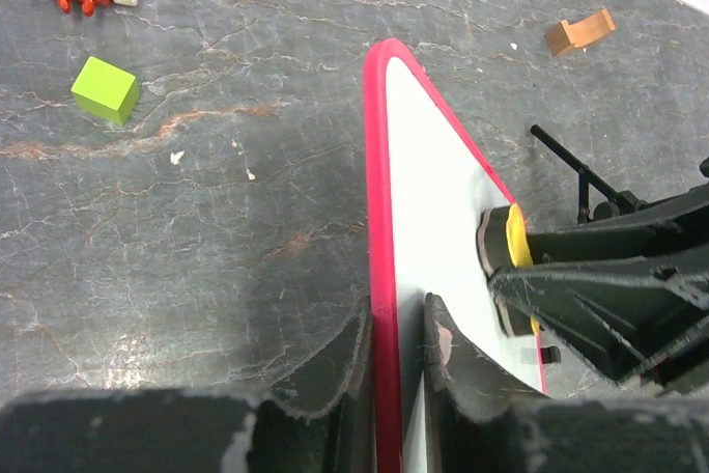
tcp to the green block along the approach axis, how far ~0.158 m
Is the green block sitting left or right of the fingertips? left
